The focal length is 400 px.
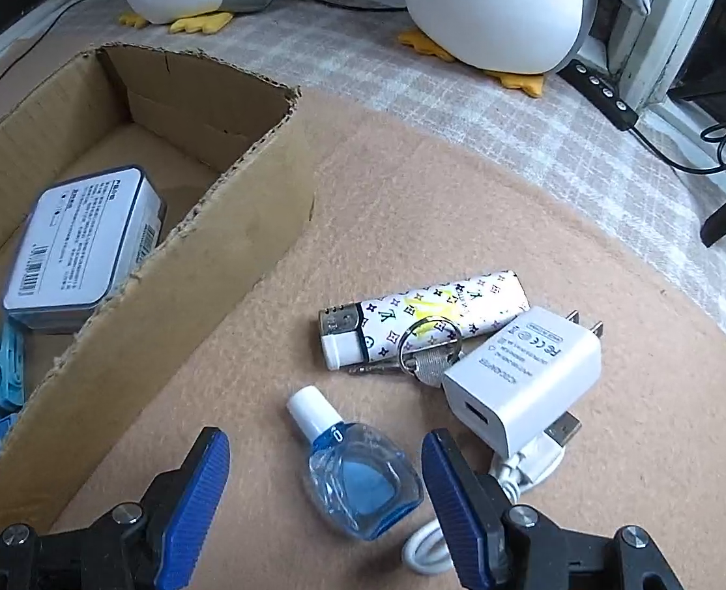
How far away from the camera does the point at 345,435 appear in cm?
12.6

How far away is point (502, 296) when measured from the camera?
150mm

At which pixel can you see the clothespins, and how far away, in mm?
(2, 358), 126 mm

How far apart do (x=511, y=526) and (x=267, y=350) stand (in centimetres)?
10.8

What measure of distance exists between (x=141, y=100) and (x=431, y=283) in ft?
0.61

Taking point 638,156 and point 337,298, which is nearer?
point 337,298

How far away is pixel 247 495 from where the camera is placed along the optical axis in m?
0.13

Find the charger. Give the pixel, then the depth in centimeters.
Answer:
(524,378), 11.4 centimeters

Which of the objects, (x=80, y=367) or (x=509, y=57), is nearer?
(x=80, y=367)

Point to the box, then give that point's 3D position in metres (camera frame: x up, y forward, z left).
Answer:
[166,296], at (0.000, 0.105, 0.056)

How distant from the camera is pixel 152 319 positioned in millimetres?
105

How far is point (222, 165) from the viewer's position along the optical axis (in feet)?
0.58

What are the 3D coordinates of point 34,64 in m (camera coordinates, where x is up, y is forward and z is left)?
(0.282, 0.288, 0.362)

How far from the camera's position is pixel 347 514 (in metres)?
0.12

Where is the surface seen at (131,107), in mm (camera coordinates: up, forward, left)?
(118, 196, 135)

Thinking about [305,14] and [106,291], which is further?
[305,14]

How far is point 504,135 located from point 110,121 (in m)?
0.23

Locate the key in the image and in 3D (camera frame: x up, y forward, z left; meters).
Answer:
(429, 366), at (-0.026, 0.144, -0.025)

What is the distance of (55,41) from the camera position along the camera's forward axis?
312 millimetres

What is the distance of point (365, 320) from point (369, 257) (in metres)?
0.03

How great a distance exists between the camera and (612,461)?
0.13m
